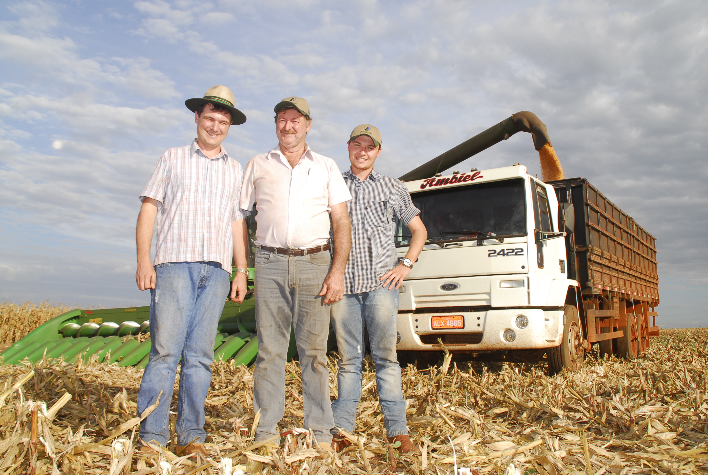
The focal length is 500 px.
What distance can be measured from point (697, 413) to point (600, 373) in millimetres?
2208

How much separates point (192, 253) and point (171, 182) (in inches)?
18.9

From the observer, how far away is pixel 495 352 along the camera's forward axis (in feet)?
21.2

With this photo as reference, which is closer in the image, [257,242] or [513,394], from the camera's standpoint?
[257,242]

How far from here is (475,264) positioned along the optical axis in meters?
5.68

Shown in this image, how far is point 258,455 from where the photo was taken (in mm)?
2555

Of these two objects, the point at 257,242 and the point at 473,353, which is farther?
the point at 473,353

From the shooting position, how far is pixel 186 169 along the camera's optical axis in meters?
3.05

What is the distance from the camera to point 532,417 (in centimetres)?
393

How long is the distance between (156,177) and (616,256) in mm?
8288

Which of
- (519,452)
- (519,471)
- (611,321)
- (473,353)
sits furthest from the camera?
(611,321)

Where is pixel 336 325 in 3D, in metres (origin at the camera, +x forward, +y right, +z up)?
(3.28, -0.12, -0.58)

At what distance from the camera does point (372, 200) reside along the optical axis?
354 cm

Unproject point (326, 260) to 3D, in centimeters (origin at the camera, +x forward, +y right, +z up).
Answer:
(313, -18, -15)

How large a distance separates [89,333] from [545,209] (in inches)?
282

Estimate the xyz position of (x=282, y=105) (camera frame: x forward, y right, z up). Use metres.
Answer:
(3.11, -0.45, 0.82)

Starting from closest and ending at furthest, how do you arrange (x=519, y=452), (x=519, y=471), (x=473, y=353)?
(x=519, y=471) < (x=519, y=452) < (x=473, y=353)

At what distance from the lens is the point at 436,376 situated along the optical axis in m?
5.29

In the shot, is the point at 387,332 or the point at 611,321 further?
the point at 611,321

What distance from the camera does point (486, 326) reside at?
18.1 feet

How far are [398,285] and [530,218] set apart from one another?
2935mm

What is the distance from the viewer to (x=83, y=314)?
28.6 feet

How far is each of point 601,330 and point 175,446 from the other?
7124mm
